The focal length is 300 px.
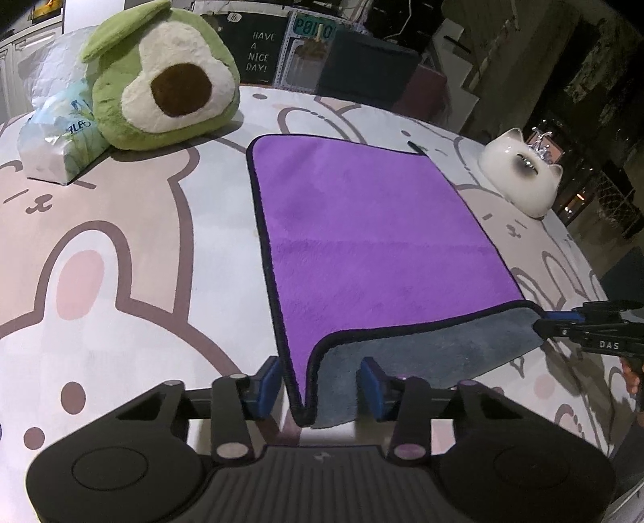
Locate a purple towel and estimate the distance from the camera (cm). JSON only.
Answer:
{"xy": [362, 225], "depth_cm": 27.7}

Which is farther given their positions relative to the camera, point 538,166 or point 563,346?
point 538,166

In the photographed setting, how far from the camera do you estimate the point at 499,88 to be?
2.024 m

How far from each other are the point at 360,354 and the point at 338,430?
5.1 cm

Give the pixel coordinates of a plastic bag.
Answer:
[60,137]

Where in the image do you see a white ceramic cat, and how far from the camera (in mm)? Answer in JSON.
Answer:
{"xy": [519, 172], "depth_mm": 422}

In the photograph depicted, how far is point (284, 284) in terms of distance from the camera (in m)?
0.213

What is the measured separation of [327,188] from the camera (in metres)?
0.294

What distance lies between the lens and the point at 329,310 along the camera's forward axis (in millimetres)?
212

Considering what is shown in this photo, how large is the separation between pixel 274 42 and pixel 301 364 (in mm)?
2011

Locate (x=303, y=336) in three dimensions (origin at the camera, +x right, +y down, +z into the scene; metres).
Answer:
(-0.012, 0.028, 0.196)

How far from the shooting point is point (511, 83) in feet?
6.376

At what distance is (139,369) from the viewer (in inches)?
6.19

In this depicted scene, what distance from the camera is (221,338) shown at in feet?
0.609

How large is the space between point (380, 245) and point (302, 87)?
75.63 inches

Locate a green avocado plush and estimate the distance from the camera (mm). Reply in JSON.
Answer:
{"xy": [161, 80], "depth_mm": 209}

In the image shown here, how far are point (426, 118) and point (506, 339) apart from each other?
2.058m

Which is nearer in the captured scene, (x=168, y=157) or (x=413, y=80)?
(x=168, y=157)

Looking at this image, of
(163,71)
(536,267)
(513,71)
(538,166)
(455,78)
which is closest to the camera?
(163,71)

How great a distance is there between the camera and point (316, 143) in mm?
342

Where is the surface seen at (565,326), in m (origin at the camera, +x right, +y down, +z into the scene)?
(0.255, 0.034, 0.235)
